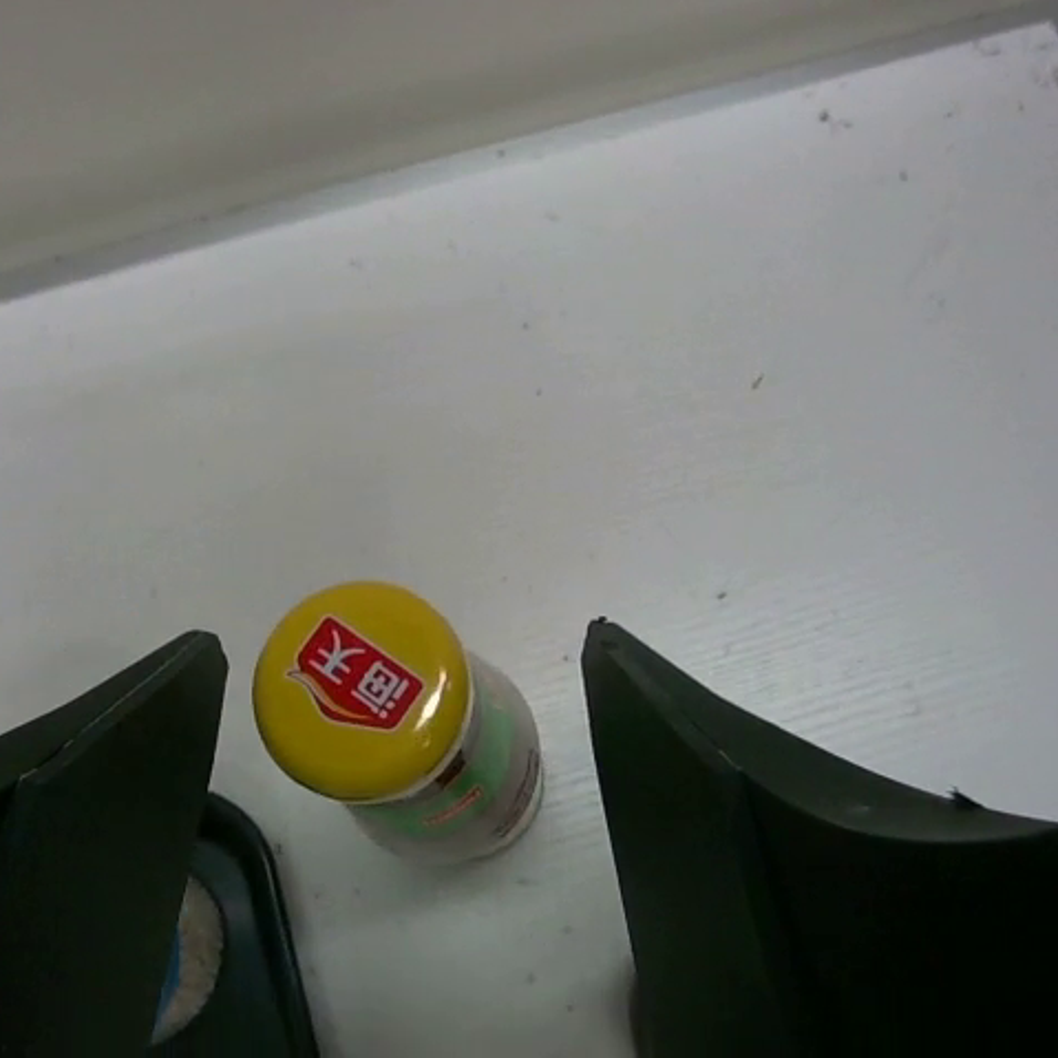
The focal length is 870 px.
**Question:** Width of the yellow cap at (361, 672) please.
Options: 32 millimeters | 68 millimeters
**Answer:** 32 millimeters

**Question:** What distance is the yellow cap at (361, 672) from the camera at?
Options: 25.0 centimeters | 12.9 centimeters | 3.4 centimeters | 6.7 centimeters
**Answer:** 12.9 centimeters

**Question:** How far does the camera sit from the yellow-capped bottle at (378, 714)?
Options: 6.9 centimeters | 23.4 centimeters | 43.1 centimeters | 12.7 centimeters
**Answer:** 12.7 centimeters

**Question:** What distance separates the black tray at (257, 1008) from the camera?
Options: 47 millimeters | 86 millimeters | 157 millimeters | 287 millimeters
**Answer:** 287 millimeters

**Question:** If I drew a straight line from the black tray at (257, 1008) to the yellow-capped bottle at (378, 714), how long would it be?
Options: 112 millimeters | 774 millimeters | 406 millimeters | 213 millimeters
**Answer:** 213 millimeters

